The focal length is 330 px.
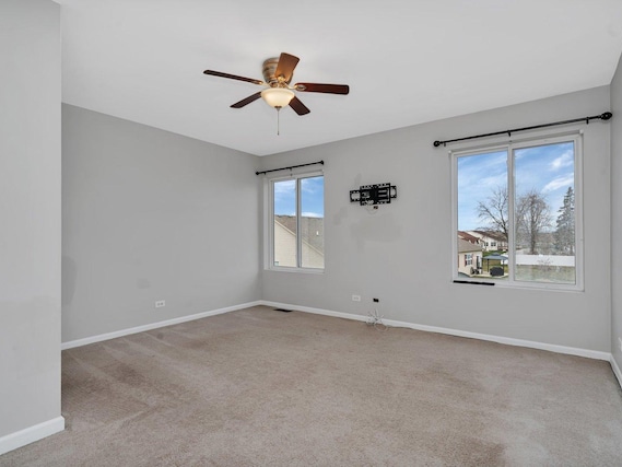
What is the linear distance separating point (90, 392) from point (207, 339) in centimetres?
144

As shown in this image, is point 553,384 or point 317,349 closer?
point 553,384

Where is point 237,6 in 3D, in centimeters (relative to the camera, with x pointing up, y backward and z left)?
(150, -221, 48)

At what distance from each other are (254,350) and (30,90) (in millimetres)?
2909

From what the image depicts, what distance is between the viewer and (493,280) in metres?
3.87

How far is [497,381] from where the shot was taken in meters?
2.79

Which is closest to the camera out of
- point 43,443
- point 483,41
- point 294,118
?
point 43,443

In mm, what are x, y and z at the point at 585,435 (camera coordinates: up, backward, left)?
(-1268, -2015, -1722)

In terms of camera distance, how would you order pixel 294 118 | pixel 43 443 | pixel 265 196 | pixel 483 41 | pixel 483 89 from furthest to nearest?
pixel 265 196
pixel 294 118
pixel 483 89
pixel 483 41
pixel 43 443

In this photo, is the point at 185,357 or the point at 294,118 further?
the point at 294,118

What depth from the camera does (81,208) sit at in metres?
3.95

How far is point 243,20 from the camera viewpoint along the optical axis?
2.35m

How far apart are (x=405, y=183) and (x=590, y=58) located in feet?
7.32

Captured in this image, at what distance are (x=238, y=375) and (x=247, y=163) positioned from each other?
3.93 metres

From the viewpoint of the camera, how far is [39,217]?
2.12 meters

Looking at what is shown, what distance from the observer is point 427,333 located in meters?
4.20

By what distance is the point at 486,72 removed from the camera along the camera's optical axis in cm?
303

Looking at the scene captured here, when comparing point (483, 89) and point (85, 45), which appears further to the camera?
point (483, 89)

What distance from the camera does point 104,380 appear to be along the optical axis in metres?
2.96

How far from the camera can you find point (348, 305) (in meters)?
5.06

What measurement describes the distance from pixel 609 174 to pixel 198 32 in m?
3.92

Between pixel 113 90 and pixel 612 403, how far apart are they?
5.17 meters

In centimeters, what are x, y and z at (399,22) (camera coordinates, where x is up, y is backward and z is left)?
(151, -234, -64)
